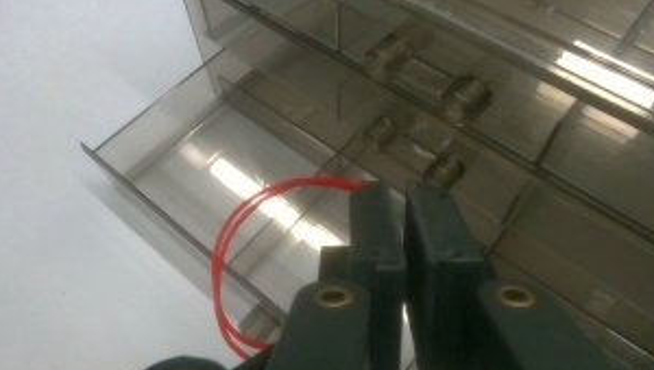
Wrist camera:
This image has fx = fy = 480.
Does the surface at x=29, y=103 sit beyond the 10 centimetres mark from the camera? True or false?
True
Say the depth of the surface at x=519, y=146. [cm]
Roughly 12.8 centimetres
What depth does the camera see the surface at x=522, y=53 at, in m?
Roughly 0.110 metres
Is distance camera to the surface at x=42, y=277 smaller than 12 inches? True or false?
True
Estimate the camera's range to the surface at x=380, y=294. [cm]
Roughly 7.4 centimetres
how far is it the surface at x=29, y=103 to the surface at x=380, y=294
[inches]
Roughly 9.4 inches
